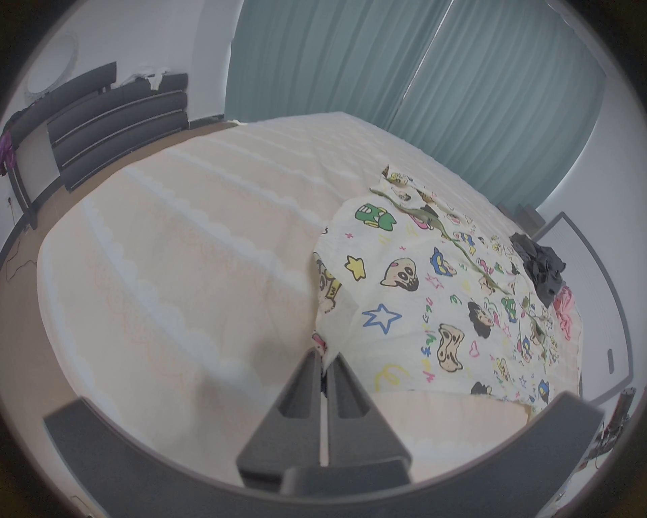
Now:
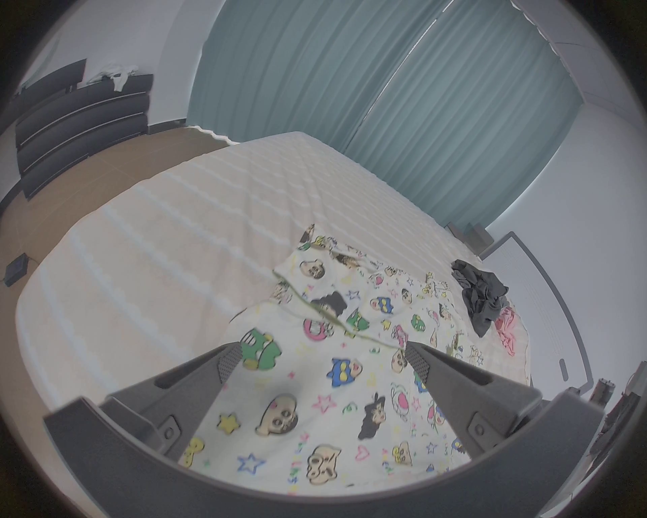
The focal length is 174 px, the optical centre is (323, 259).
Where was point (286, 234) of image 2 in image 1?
[360, 175]
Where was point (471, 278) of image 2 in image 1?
[531, 250]
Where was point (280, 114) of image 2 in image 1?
[318, 100]
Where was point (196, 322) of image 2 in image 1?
[280, 229]
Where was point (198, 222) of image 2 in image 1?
[270, 157]
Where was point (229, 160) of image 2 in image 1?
[286, 124]
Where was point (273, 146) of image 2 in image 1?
[322, 119]
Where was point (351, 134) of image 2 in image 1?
[392, 113]
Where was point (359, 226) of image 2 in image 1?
[422, 184]
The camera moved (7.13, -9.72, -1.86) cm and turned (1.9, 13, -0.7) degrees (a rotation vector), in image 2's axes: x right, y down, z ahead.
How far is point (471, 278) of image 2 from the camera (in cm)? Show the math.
Match in image 1: (531, 250)
Lens distortion: too large to triangulate
Depth ≈ 64.1 cm
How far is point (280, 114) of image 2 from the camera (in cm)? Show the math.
Match in image 1: (318, 100)
Lens distortion: too large to triangulate
Depth ≈ 119.8 cm
